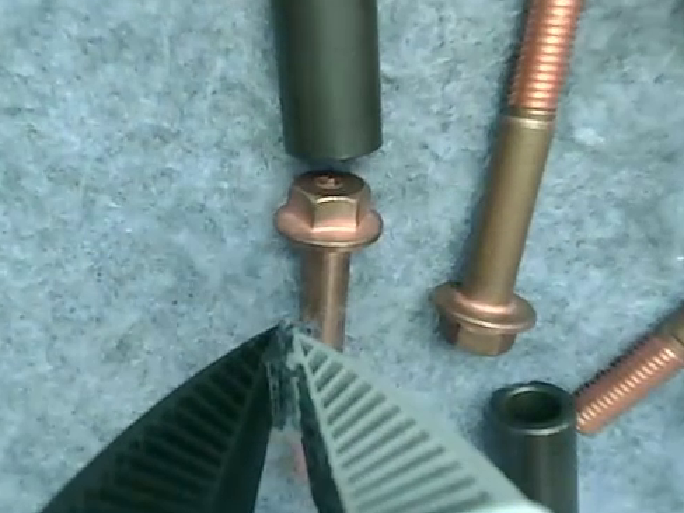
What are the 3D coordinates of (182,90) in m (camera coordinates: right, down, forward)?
(-0.030, -0.031, 0.118)

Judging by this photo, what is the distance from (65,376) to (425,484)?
9.3 cm

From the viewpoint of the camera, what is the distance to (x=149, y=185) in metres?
0.125

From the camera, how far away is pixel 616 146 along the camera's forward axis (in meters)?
0.124

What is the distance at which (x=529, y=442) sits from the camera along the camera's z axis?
0.134m

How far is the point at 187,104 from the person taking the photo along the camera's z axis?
11.9cm

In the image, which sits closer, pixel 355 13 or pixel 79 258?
pixel 355 13

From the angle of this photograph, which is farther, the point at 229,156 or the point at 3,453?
the point at 3,453

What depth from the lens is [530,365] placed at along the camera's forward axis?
5.64 inches

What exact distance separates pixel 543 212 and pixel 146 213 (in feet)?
0.264

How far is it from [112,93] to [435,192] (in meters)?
0.065

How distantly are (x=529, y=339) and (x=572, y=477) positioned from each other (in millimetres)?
31

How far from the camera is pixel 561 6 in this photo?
108 millimetres

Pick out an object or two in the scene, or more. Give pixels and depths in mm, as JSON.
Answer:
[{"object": "head-end sleeve", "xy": [325, 46], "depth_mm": 102}]

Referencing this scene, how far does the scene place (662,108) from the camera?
0.122m

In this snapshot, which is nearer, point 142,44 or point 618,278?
point 142,44

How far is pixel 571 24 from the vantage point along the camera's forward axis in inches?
4.30

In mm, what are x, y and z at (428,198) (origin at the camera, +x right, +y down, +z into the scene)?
(17, -12, 128)
